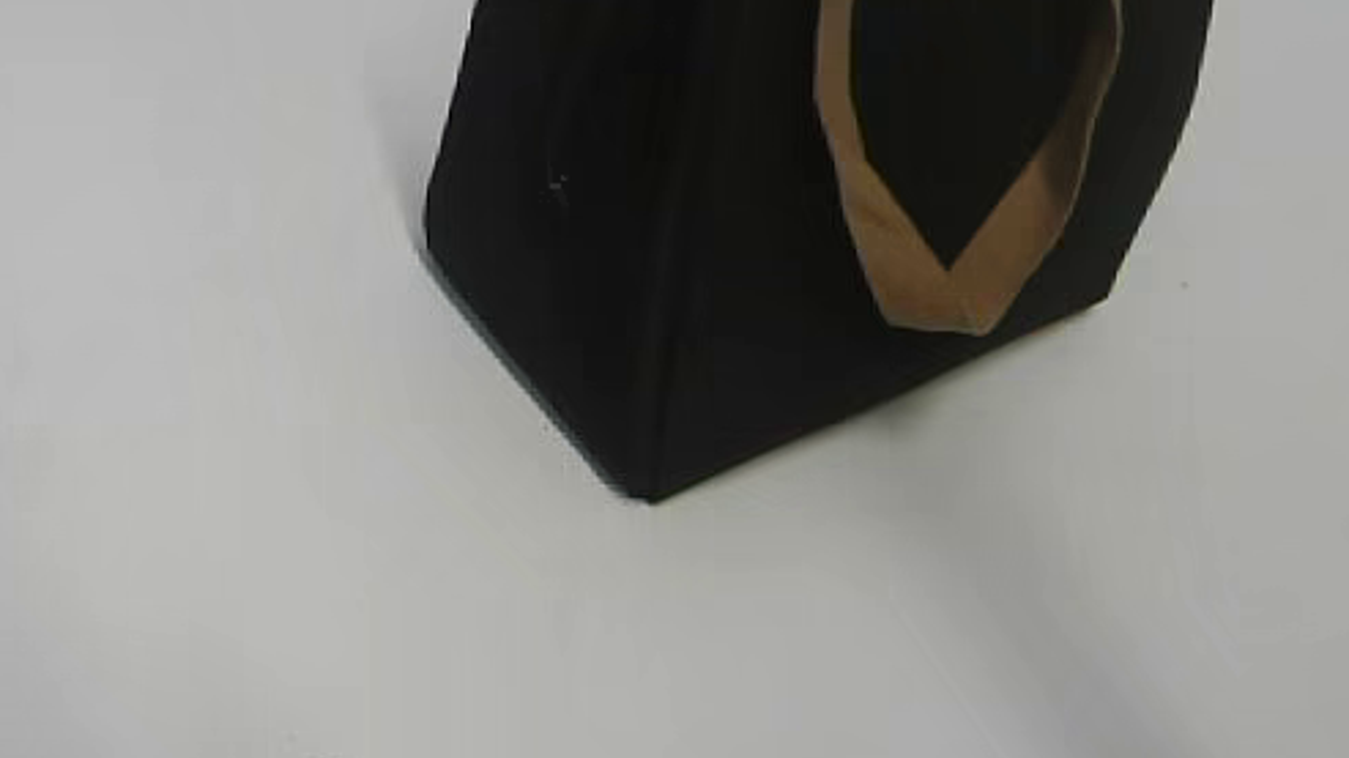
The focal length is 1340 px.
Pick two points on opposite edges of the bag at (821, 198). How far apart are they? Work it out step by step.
Physical size ≈ 26.5 cm
Endpoints: (428, 198), (1150, 198)
Apparent size = 1150 - 428 = 722 px
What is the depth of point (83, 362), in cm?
46.2
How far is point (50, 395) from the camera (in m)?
0.45
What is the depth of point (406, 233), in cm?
52.4
